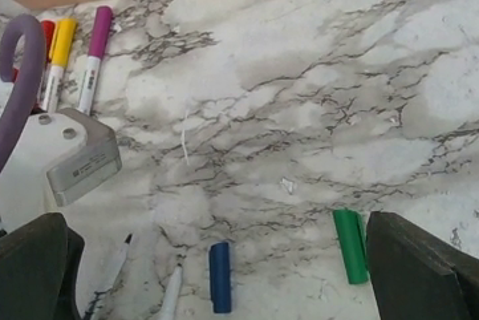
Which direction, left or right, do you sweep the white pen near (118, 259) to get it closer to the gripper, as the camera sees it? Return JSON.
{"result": "right"}
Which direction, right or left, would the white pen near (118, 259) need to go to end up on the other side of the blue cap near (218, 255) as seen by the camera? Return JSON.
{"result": "right"}
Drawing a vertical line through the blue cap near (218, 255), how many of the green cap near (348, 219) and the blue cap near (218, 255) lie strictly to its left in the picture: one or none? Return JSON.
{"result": "none"}
